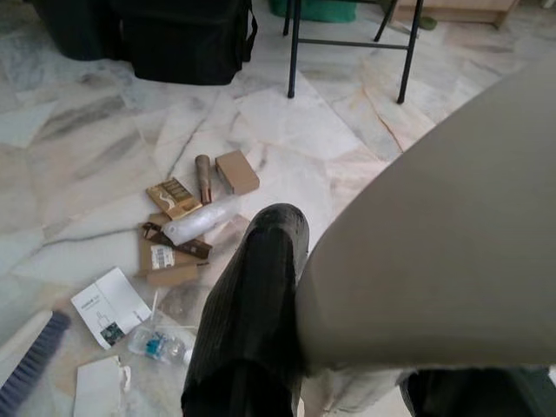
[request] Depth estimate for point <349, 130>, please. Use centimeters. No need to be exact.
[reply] 114 cm
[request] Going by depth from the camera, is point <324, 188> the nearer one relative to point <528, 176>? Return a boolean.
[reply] false
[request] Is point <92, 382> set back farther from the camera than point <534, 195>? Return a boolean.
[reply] true
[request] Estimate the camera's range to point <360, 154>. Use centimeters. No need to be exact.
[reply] 109 cm
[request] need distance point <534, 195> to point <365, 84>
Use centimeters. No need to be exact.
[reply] 134 cm
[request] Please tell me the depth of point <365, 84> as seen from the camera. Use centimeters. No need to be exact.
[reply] 129 cm
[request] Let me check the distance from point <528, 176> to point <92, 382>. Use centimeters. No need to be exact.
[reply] 81 cm
